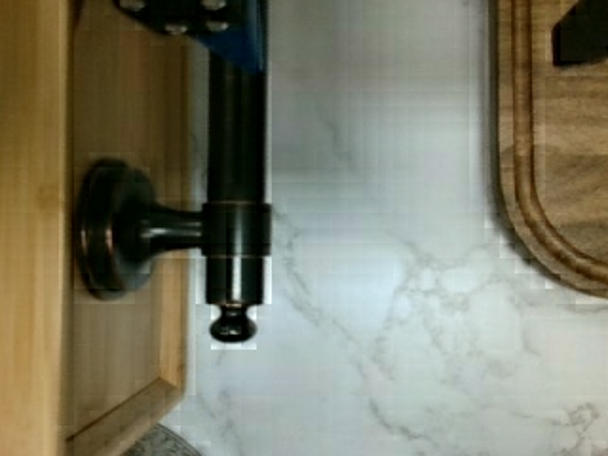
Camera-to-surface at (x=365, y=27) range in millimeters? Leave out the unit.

285

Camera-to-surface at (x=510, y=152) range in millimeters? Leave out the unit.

262

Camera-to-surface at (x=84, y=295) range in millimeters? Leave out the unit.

195

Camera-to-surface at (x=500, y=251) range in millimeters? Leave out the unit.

277

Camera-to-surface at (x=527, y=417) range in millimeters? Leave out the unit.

276

